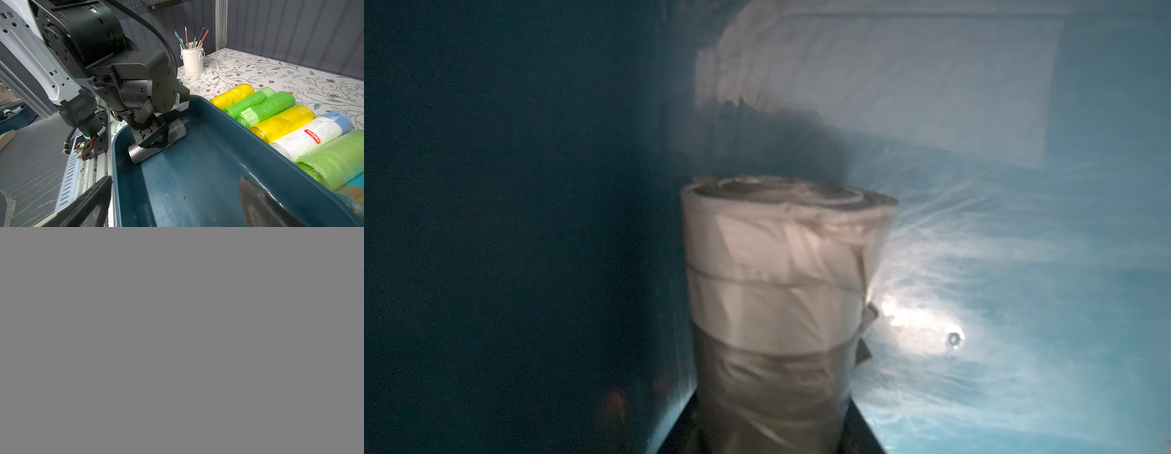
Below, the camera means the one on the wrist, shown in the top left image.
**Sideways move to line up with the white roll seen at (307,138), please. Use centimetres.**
right 23.9

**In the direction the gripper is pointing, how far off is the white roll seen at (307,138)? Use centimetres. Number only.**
12.9

